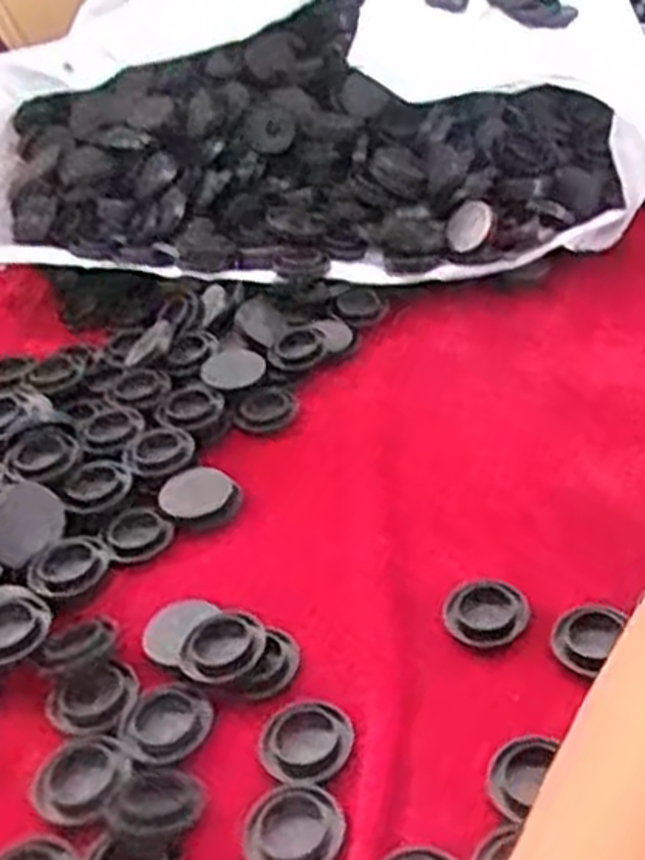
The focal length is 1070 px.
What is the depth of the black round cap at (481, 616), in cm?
43.0
